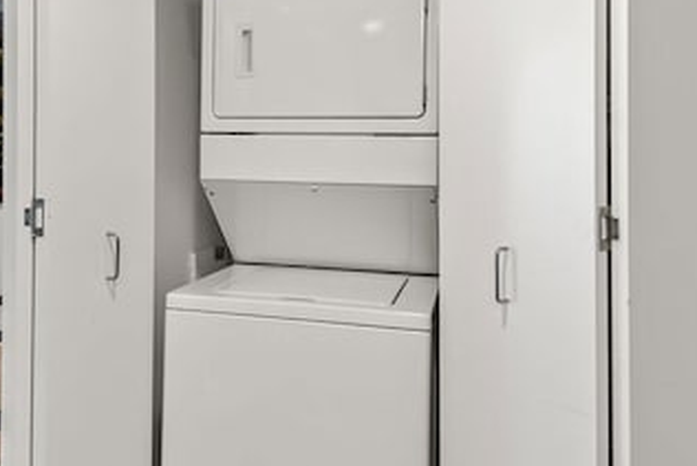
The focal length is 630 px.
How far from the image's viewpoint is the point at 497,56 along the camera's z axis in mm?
1361

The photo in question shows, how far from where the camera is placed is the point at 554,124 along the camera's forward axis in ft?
4.16

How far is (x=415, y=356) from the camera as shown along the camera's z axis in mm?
1601

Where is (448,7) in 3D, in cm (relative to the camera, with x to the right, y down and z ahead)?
(23, -53, 142)

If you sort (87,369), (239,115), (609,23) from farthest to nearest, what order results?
(239,115) > (87,369) > (609,23)

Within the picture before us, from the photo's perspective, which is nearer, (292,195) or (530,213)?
(530,213)

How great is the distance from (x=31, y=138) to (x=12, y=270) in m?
0.59

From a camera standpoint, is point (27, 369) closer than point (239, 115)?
Yes

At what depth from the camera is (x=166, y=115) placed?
1.95 metres

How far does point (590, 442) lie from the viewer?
1287mm

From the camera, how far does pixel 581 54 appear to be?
47.2 inches

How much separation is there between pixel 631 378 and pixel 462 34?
78 cm

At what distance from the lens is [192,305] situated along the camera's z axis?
1.72 m

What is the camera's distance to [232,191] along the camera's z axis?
1995mm

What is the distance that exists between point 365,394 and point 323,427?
0.14m

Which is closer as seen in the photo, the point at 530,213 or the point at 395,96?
the point at 530,213

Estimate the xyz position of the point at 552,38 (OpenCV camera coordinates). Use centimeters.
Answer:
(41, -39, 125)

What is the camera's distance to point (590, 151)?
3.98 ft

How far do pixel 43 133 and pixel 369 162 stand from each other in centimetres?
85

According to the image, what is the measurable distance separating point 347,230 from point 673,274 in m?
1.01

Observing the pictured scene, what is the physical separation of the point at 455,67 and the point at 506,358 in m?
0.65

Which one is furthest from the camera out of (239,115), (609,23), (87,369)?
(239,115)

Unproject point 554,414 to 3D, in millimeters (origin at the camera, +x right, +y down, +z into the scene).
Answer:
(408, 353, 1340)
